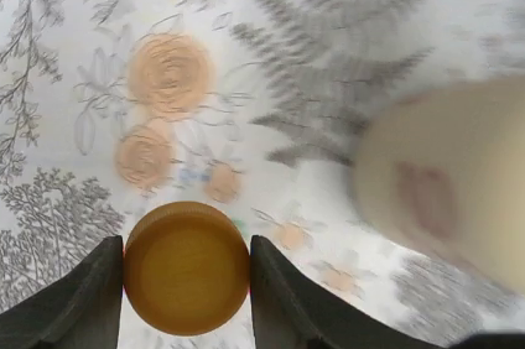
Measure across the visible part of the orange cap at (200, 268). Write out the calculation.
Actual size: about 2.9 cm
Edge pixels: (124, 268), (248, 268)
Size in pixels = 248 - 124 = 124 px
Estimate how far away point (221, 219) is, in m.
0.14
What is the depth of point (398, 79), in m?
0.24
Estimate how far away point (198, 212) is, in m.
0.14
